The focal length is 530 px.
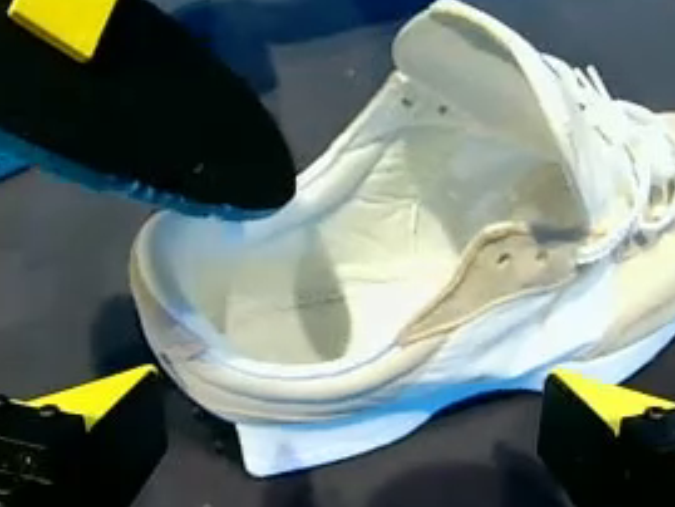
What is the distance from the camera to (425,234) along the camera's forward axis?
0.727 ft

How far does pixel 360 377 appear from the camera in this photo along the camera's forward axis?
163 mm

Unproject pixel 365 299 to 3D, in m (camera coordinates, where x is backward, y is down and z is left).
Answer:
(-0.224, 0.020, -0.012)

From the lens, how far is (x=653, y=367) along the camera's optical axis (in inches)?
8.45

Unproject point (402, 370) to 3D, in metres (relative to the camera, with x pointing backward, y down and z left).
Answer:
(-0.162, 0.037, -0.020)

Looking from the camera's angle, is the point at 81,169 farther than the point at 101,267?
No

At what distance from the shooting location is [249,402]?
0.18m

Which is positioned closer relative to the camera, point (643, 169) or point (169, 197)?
point (169, 197)

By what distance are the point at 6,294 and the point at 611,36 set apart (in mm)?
485

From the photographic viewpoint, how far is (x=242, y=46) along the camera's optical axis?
42.4 centimetres

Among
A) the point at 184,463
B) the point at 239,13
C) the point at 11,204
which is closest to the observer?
the point at 184,463

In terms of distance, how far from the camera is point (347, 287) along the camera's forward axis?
223 mm

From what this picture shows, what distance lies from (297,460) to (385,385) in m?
0.08

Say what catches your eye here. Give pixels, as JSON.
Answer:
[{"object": "shoe", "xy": [460, 227]}]

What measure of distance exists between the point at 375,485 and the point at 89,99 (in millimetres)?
193

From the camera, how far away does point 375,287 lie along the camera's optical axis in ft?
0.74

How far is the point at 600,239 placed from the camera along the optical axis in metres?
0.15

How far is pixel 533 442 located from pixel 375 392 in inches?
3.63
